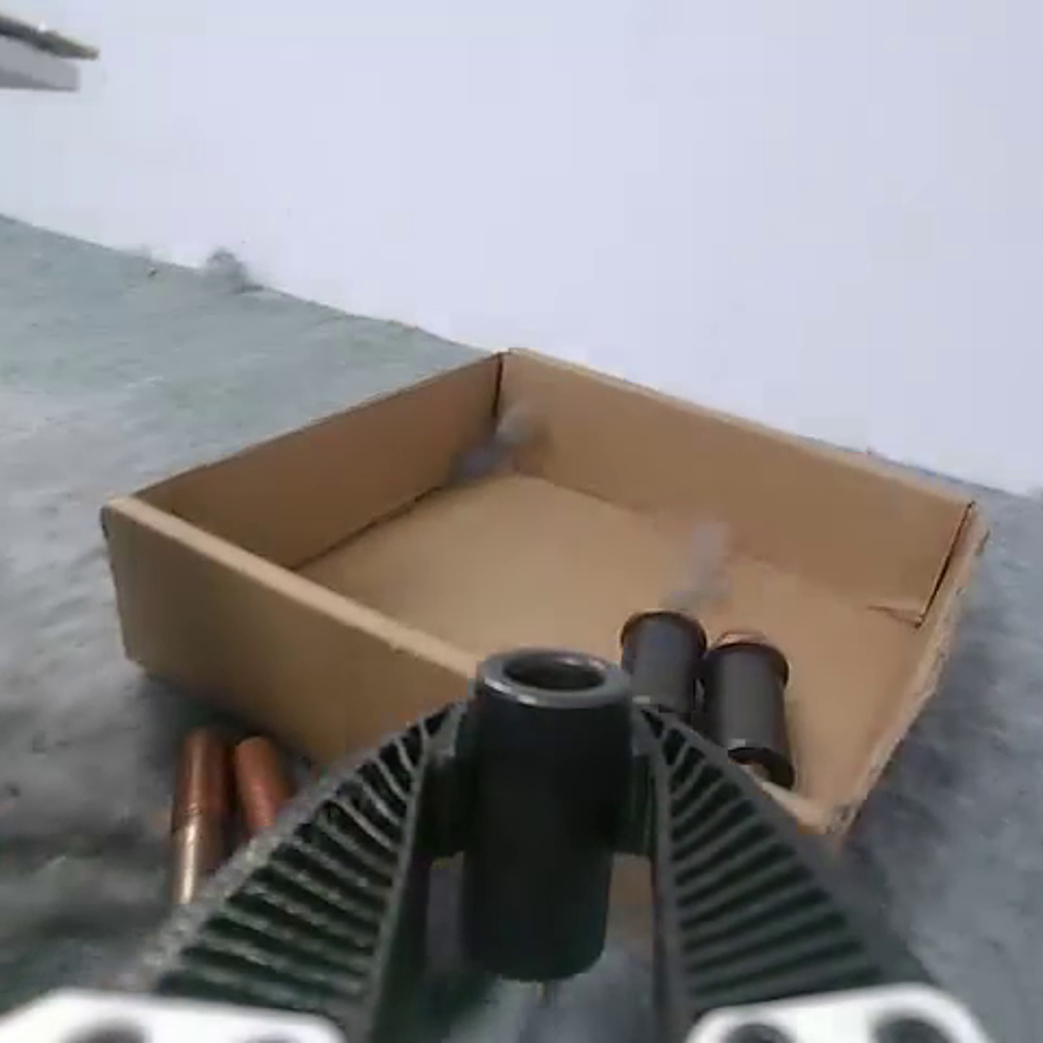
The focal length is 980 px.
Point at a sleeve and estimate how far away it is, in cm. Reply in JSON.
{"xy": [548, 807], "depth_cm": 10.9}
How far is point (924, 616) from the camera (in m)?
0.282
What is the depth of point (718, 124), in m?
0.386
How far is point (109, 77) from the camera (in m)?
0.485
